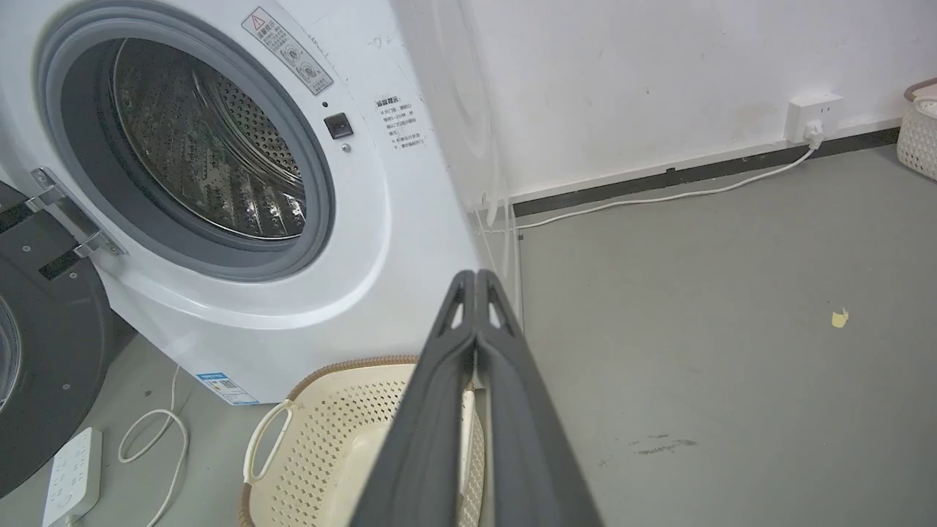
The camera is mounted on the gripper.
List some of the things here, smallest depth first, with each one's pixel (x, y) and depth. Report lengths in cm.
1. beige plastic laundry basket: [316, 472]; 54.2 cm
2. white washing machine: [271, 194]; 67.5 cm
3. white wall socket: [826, 108]; 72.1 cm

